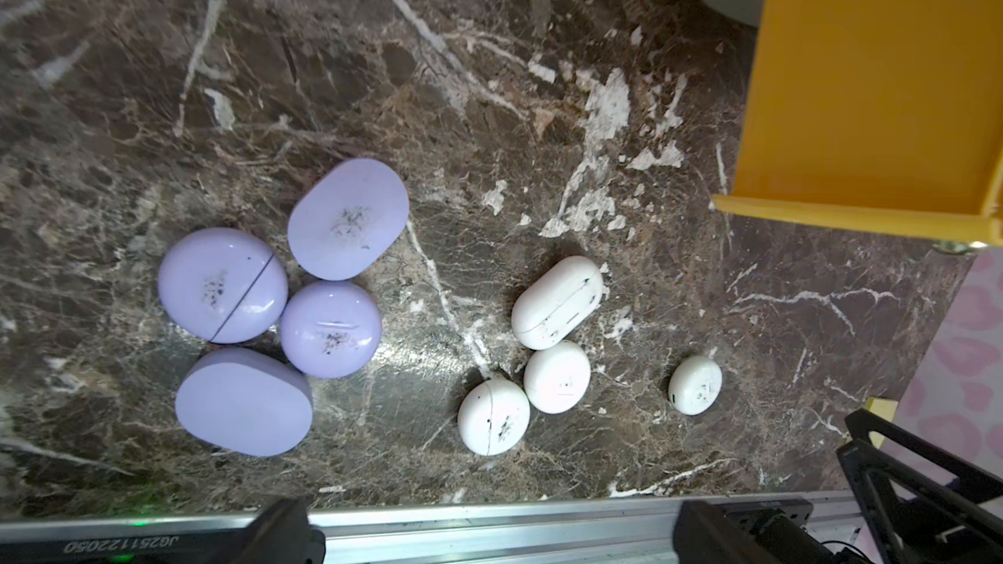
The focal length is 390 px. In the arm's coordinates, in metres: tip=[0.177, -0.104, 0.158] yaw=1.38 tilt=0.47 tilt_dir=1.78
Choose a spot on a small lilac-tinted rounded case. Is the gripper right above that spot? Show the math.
Small lilac-tinted rounded case: at (349, 217)
Spot straight below the gripper: (386, 330)
Offset right in the picture ≈ -0.014 m
Offset up in the picture ≈ 0.057 m
Picture right, in the arm's axes = (cos(yaw), sin(yaw)) = (cos(1.38), sin(1.38)) = (0.190, 0.982)
Picture up, in the arm's axes = (-sin(yaw), cos(yaw)) = (-0.982, 0.190)
Move = offset right · picture right + offset up · picture up = -0.014 · (0.190, 0.982) + 0.057 · (-0.982, 0.190) = (-0.059, -0.003) m
New position = tip + move = (0.177, -0.104) + (-0.059, -0.003) = (0.118, -0.107) m
Length of the move = √((-0.059)² + (-0.003)²) = 0.059 m
Lined up (within 0.02 m)? 0.059 ≥ 0.02, so no
